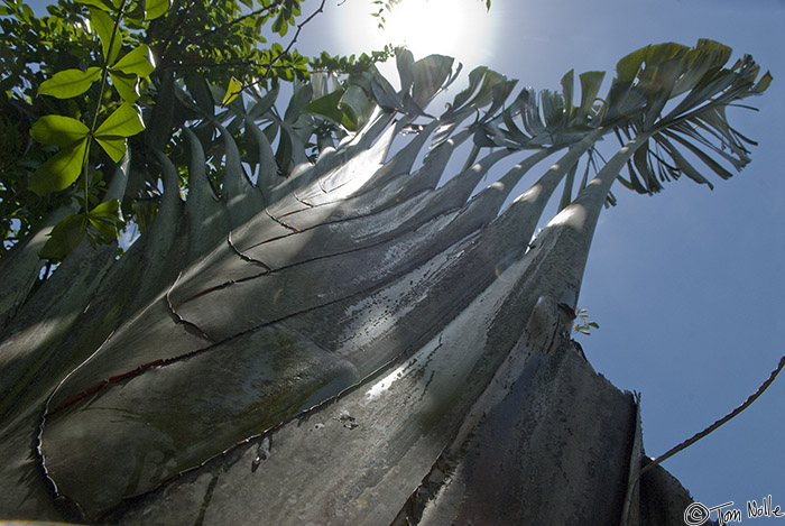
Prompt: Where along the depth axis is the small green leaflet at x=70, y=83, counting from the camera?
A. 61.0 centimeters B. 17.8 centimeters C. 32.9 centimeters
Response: A.

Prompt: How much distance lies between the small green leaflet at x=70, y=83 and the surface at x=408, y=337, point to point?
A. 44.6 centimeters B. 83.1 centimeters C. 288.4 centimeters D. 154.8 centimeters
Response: A.

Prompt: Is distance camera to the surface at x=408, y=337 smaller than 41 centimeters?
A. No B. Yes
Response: A.

